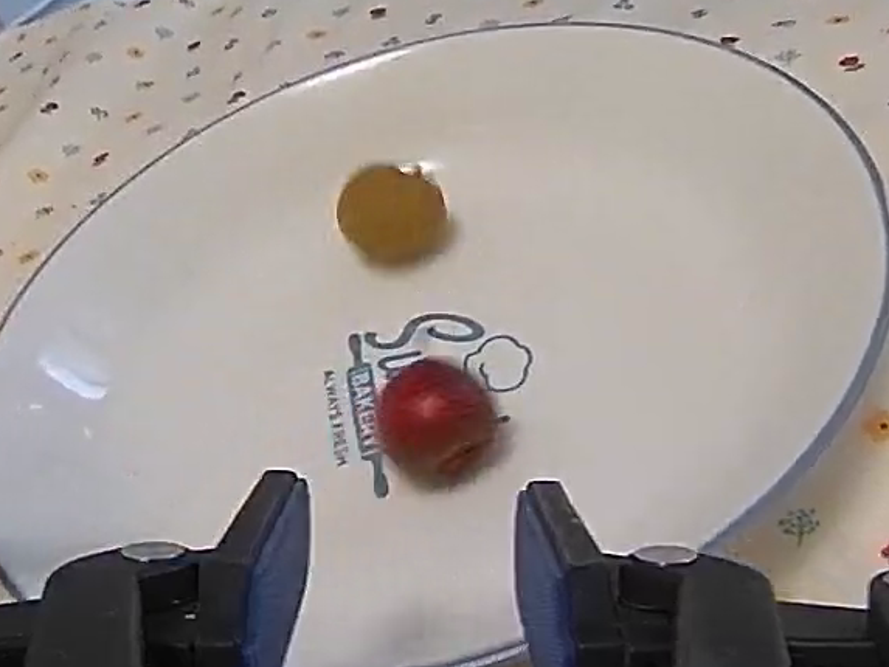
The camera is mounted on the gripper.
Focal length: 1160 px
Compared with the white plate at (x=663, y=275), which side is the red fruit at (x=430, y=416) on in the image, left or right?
left
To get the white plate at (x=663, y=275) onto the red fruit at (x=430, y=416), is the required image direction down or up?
down
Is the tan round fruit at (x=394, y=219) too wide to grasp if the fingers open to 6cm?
no
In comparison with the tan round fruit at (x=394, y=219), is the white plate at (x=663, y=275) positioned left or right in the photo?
right
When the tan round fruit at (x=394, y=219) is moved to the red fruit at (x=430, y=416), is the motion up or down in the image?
down
